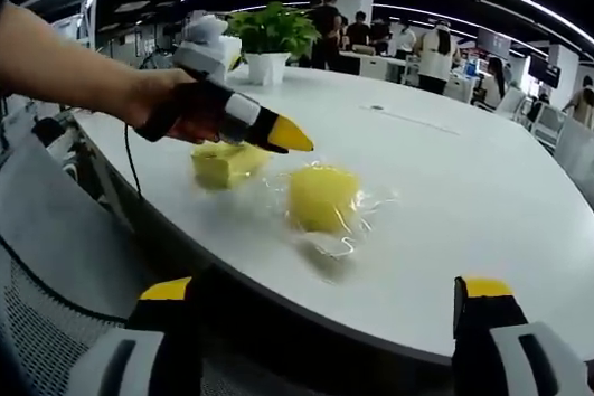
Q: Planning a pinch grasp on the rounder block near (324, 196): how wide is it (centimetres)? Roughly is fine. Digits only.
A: 7
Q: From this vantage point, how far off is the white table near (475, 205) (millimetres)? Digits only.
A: 305
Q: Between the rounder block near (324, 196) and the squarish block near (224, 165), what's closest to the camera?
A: rounder block
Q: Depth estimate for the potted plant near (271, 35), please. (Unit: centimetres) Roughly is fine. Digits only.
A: 68
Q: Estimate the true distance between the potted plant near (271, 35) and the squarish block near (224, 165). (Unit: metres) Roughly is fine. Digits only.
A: 0.62
